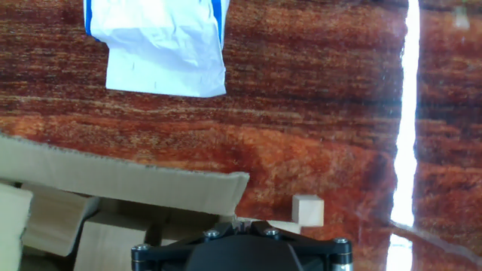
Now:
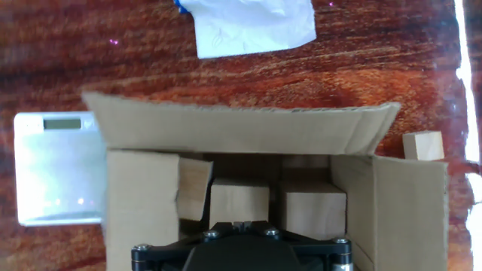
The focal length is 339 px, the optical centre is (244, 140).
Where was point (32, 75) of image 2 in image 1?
out of view
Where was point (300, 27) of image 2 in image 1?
[211, 80]
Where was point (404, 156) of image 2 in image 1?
[290, 217]
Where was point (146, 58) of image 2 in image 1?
[51, 78]
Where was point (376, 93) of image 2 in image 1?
[275, 154]
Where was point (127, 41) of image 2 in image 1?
[35, 57]
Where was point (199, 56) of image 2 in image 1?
[107, 86]
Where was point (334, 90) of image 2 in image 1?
[237, 144]
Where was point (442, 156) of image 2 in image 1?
[321, 225]
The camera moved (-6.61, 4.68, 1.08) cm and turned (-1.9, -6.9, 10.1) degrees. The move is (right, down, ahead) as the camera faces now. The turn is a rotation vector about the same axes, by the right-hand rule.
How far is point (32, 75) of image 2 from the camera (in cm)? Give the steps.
In image 1: out of view, so can't triangulate
Depth ≈ 39.1 cm
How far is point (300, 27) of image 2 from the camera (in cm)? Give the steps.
In image 1: (211, 80)
Lens distortion: small
Corrected for the turn = (211, 80) rotated by (1.9, 6.9, -10.1) degrees = (241, 72)
Parallax in x = 241 - 300 = -59 px
Pixels from centre = 241 - 244 = -3 px
Depth = (focal length · move right - pixels from centre · move ahead) / parallax = (339 · (-6.61) - (-3) · 1.08) / (-59) = (-2240.79 - (-3.24)) / (-59) = -2237.55 / (-59) = 37.9 cm
